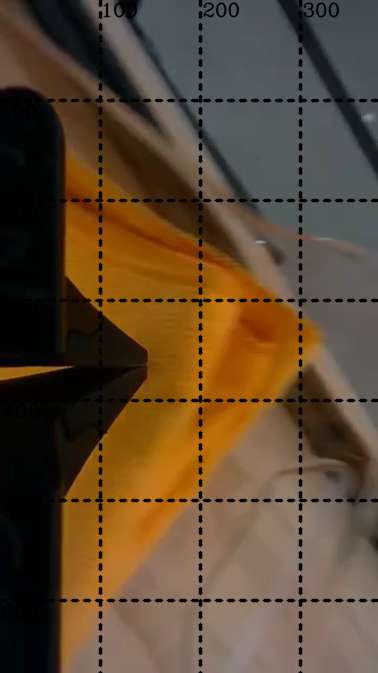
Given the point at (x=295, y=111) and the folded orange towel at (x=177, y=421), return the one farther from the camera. the point at (x=295, y=111)
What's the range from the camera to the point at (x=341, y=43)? 1068 mm
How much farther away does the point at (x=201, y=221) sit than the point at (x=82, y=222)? 25 mm
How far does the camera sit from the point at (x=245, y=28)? 1029 mm
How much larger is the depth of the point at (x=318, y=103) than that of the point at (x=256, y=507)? 897 mm
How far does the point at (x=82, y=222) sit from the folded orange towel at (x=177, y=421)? 97 mm
